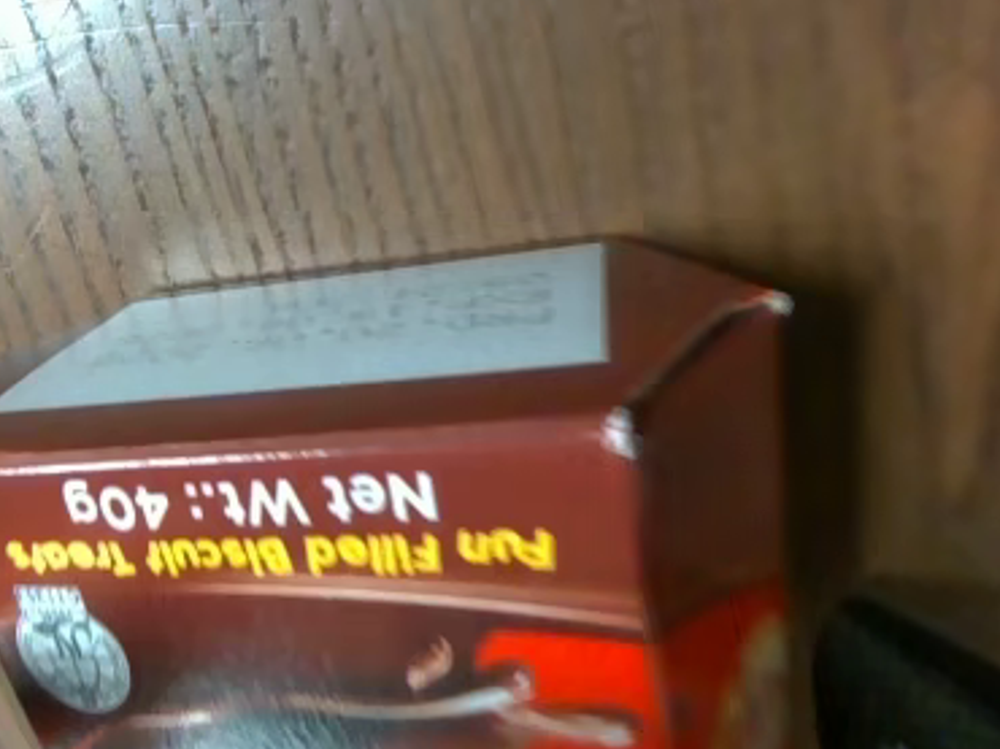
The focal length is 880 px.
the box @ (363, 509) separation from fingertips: 1.4 inches
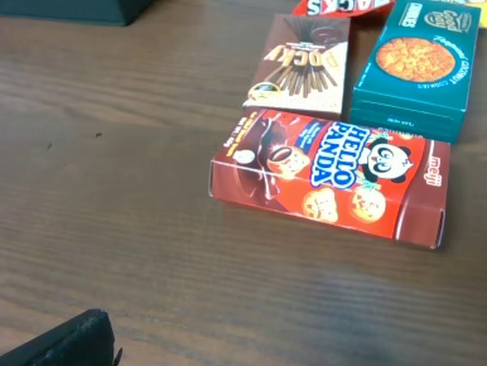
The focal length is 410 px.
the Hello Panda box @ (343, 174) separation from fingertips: 6.2 inches
